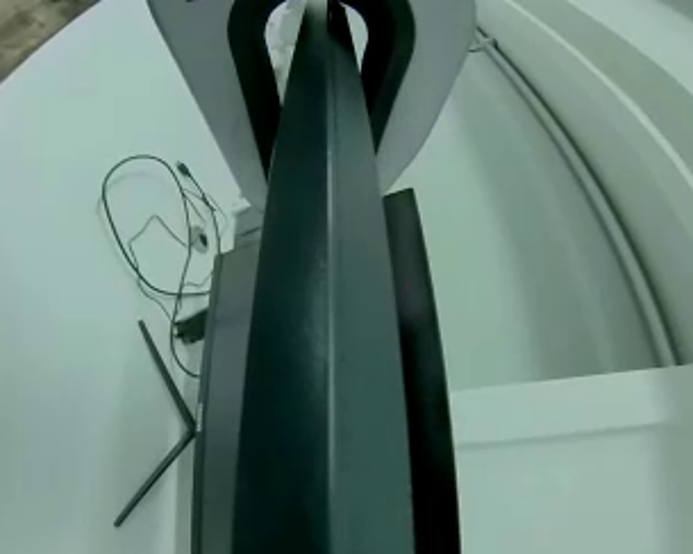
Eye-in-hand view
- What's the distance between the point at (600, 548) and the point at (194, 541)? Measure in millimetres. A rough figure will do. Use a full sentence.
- From the point at (600, 548) to the point at (194, 541) it is 648 millimetres.
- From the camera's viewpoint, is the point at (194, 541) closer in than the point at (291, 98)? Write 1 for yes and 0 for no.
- 0
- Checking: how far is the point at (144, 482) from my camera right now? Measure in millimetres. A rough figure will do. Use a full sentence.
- The photo places the point at (144, 482) at a depth of 428 millimetres.
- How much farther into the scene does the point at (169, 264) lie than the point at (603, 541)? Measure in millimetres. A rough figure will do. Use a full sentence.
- The point at (169, 264) sits deeper in the scene than the point at (603, 541), by 300 millimetres.
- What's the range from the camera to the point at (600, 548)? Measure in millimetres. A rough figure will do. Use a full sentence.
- Relative to the camera, the point at (600, 548) sits at a depth of 363 millimetres.
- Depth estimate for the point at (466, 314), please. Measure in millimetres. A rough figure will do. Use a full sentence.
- Along the camera's viewing axis, the point at (466, 314) is 884 millimetres out.
